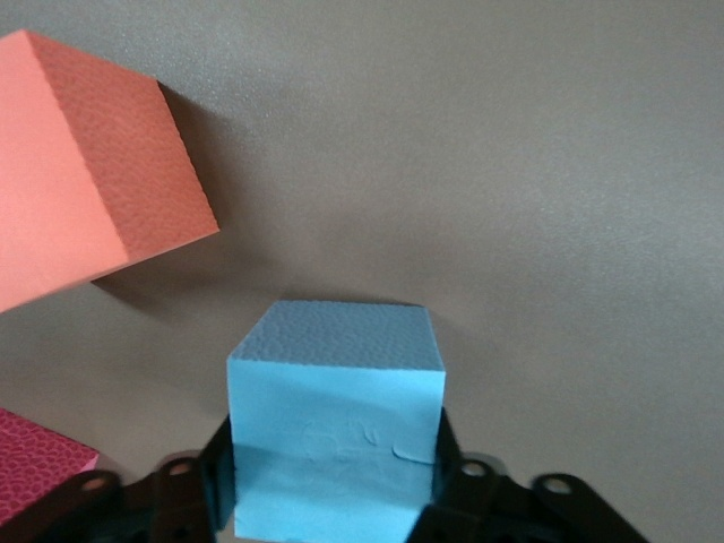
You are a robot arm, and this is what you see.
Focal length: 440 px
1. Please report the distance between the lens and the point at 289,403.
About 12.1cm.
2. Please report the distance between the lens and the point at 41,311.
About 18.5cm.
3. Please report the distance between the lens and the point at 468,474.
About 11.1cm.
4. Please report the distance between the lens and the point at 656,194.
About 15.9cm.
5. Please report the distance between the lens and the point at 449,355.
About 17.8cm.
